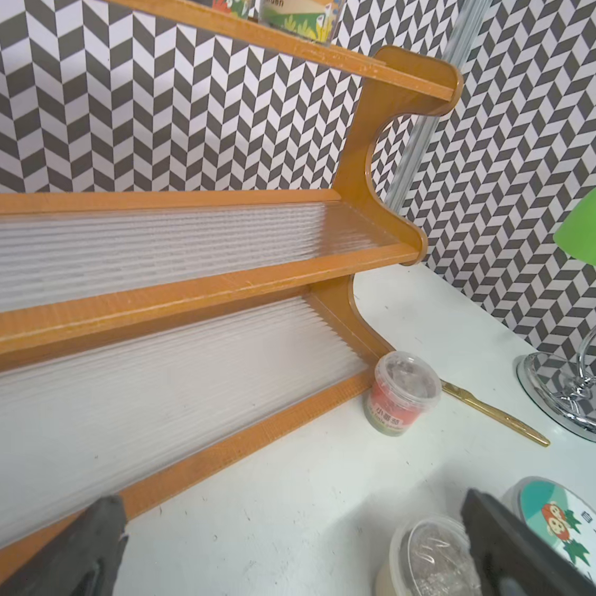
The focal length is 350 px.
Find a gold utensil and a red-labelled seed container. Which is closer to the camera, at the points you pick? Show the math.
Gold utensil: at (494, 412), depth ≈ 45.4 cm
Red-labelled seed container: at (402, 393), depth ≈ 35.3 cm
Compare the depths: 35.3 < 45.4
Answer: red-labelled seed container
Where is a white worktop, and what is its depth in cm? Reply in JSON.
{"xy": [447, 319], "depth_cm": 61.0}
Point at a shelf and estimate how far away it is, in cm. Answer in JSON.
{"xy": [90, 319], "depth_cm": 19.6}
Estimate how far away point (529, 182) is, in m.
0.614
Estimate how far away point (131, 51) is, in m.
0.425
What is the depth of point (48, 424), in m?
0.299
